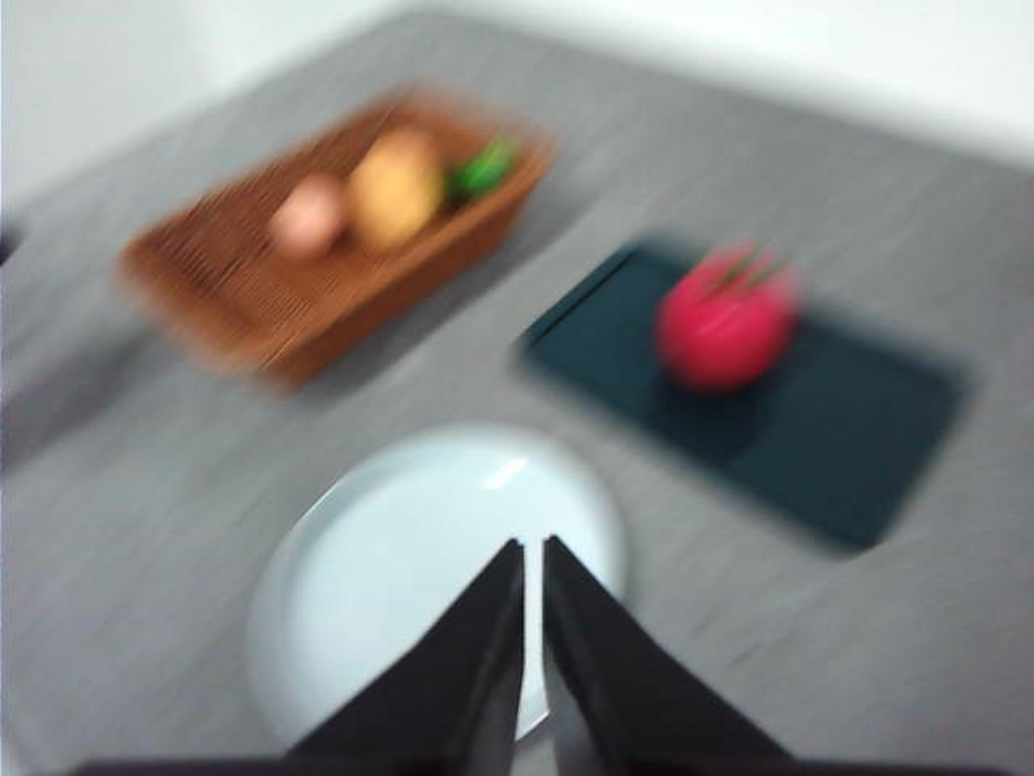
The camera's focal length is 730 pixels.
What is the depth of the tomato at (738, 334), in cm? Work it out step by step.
True span ≈ 7.7 cm
Opposite edges: (682, 278), (770, 366)
Span in pixels = √((770 − 682)² + (366 − 278)²) = 124 px
Distance = focal length × true span ÷ span in pixels = 730 × 7.7 ÷ 124 = 45.3 cm
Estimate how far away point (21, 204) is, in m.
0.715
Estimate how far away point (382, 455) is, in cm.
47.1
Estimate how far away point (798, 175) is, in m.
0.650
